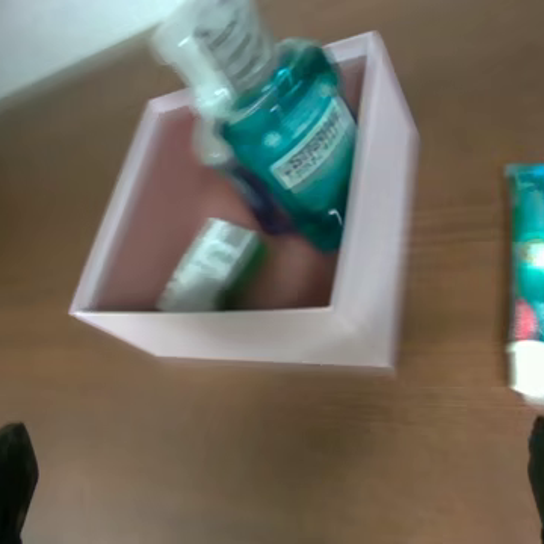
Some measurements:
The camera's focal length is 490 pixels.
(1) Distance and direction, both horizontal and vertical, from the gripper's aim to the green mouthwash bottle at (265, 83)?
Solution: 0.4 cm to the left and 5.3 cm up
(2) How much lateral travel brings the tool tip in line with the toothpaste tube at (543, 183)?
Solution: 16.4 cm to the right
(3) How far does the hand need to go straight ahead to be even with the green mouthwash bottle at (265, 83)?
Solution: 20.6 cm
